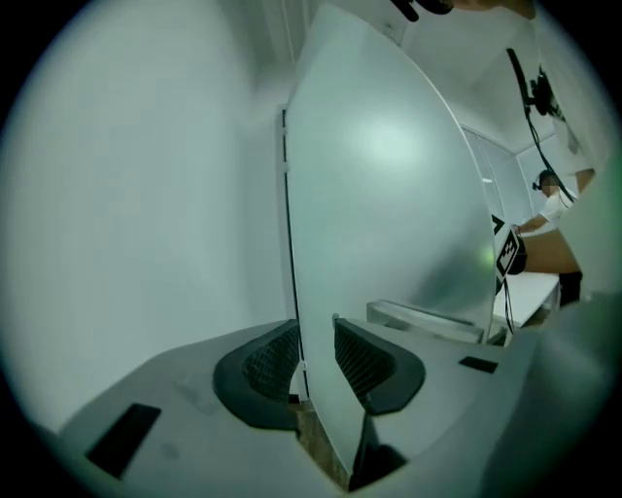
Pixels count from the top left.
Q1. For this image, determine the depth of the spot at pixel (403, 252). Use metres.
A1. 0.873 metres.

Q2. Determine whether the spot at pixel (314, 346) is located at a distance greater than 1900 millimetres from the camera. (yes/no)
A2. No.

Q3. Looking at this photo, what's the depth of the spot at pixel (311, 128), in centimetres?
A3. 90.6 centimetres.

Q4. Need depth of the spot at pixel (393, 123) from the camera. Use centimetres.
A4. 89.0 centimetres.

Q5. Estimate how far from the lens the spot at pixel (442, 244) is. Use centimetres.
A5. 85.9 centimetres.

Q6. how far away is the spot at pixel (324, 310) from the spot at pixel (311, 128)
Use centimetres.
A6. 127.4 centimetres.

